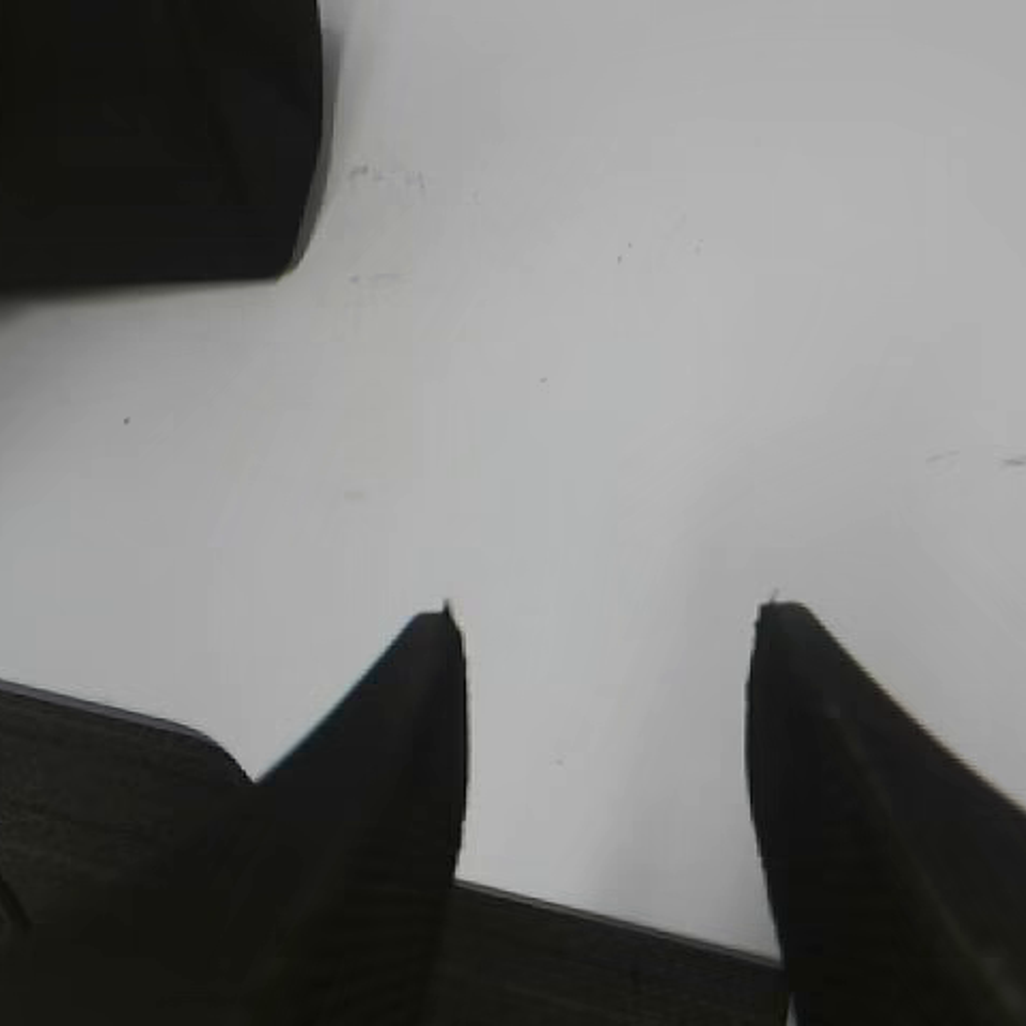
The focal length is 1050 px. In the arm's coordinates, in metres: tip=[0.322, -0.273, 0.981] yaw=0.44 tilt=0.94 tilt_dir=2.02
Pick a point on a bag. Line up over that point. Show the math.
Bag: at (140, 140)
Spot straight below the gripper: (616, 915)
Offset right in the image ≈ -0.156 m
Offset up in the image ≈ 0.241 m
Image right, in the arm's axes = (cos(yaw), sin(yaw)) = (cos(0.44), sin(0.44)) = (0.905, 0.426)
Image up, in the arm's axes = (-sin(yaw), cos(yaw)) = (-0.426, 0.905)
Move = offset right × image right + offset up × image up = -0.156 × (0.905, 0.426) + 0.241 × (-0.426, 0.905) = (-0.244, 0.152) m
New position = tip + move = (0.322, -0.273) + (-0.244, 0.152) = (0.078, -0.121) m
Length of the move = √((-0.244)² + 0.152²) = 0.287 m
Lined up before the move (within 0.02 m)? 0.287 ≥ 0.02, so no
